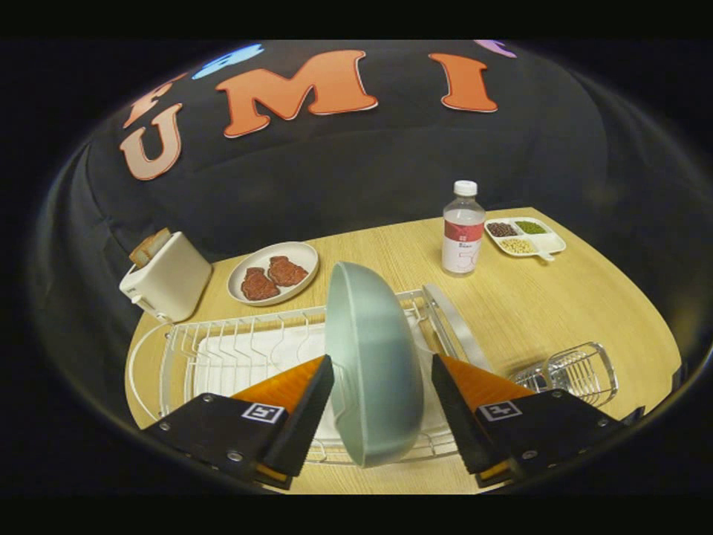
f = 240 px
In the real scene, the white divided tray at 526,237 and the round white dish at 273,272 are separated by 51 cm, point to point.
Taking depth into account, the spot at pixel 503,153 and the white toaster at 166,276 are 82 cm apart.
The depth at the white divided tray at 526,237 is 40 cm.
From the viewpoint of this photo, the round white dish at 273,272 is 46 cm away.
In this image, the depth of the white toaster at 166,276 is roughly 38 cm.
From the viewpoint of this photo, the spot at pixel 563,321 is 26 cm away.
In camera coordinates, the spot at pixel 503,153 has a depth of 46 cm.
Comparing the spot at pixel 544,265 with the spot at pixel 564,296, the object at greater depth is the spot at pixel 544,265.
